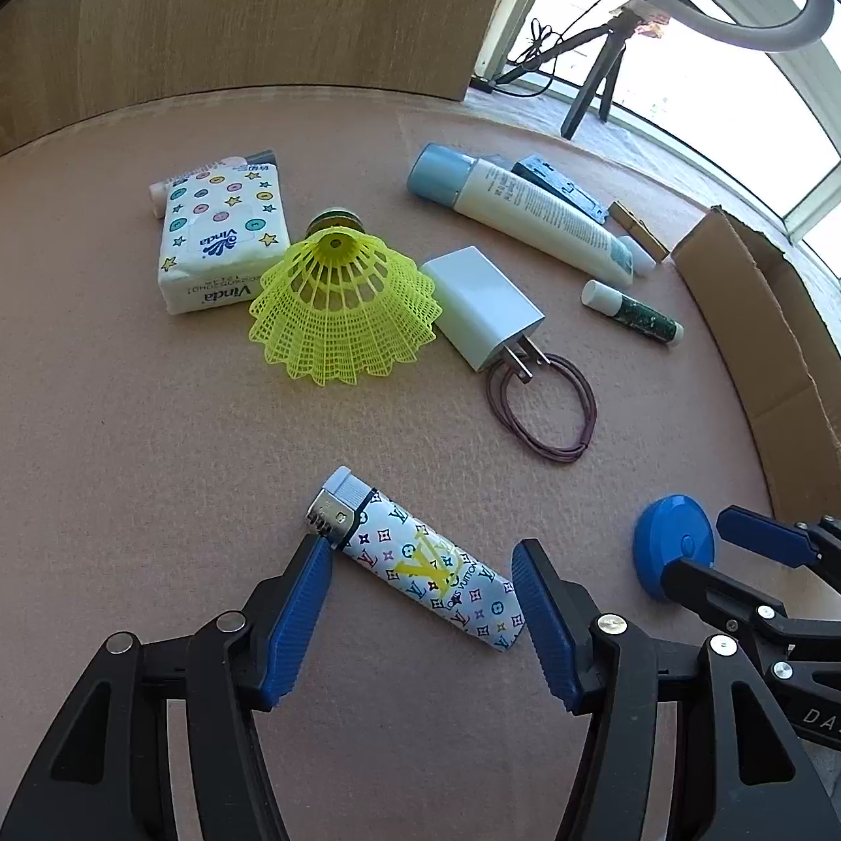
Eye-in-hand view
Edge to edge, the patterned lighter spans 0.022 m.
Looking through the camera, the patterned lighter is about 0.121 m away.
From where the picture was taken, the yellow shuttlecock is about 0.137 m away.
